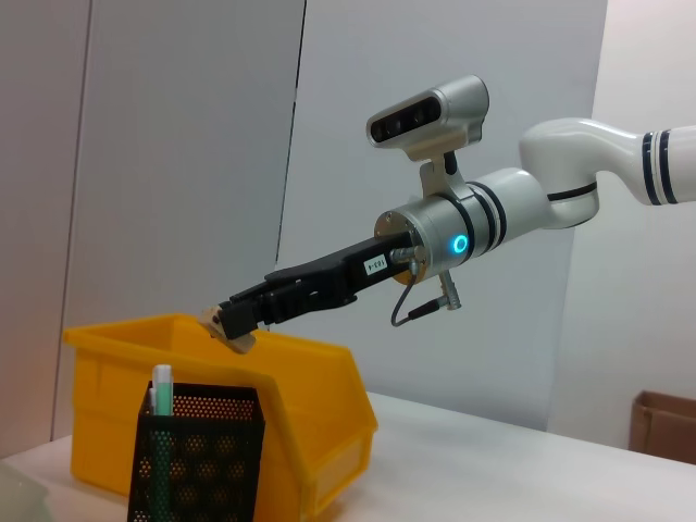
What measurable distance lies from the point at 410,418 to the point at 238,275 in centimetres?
28.6

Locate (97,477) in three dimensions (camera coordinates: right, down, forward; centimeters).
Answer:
(-18.7, 16.5, 51.5)

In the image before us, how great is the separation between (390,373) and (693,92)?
1.861m

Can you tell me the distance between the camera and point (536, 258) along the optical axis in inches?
33.75

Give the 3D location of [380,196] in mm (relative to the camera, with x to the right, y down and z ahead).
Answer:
(55, -95, 919)

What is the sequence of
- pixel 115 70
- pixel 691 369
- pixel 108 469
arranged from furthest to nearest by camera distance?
1. pixel 691 369
2. pixel 115 70
3. pixel 108 469

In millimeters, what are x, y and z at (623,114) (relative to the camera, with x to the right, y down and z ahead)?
(986, -523, 2332)

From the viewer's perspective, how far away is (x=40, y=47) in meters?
0.531

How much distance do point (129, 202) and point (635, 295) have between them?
231.0cm

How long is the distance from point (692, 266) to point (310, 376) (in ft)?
7.556

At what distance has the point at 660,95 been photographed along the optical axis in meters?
2.276

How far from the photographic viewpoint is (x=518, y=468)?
0.673m

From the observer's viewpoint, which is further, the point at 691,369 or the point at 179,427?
the point at 691,369

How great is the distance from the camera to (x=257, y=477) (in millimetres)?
389

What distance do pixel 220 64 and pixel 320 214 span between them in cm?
26.4

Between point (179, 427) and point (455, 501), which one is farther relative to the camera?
point (455, 501)

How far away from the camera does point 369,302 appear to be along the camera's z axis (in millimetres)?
928

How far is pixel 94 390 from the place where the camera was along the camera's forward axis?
1.659ft

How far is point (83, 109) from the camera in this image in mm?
580

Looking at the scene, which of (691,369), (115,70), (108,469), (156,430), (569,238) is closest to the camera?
(156,430)

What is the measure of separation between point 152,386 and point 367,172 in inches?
22.09

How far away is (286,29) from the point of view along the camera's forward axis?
90.4 centimetres

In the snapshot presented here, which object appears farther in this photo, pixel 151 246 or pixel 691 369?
pixel 691 369
